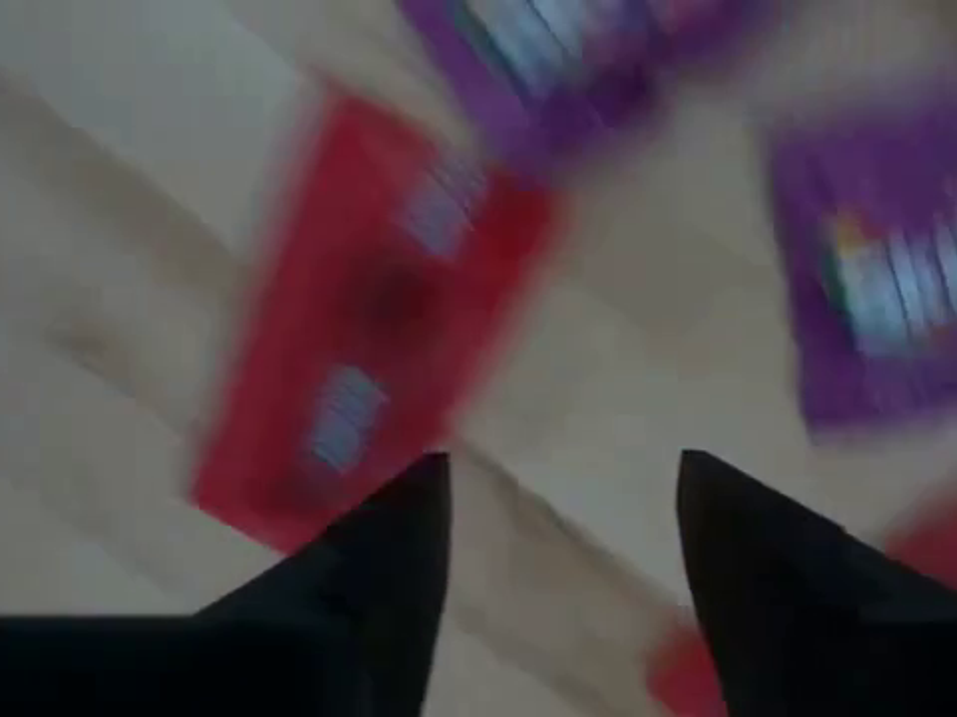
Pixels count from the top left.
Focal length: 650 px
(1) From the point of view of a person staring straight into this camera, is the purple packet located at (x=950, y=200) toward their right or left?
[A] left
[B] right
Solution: [A]
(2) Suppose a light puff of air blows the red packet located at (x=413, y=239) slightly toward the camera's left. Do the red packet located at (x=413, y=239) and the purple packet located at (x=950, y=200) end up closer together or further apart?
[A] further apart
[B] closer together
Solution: [A]
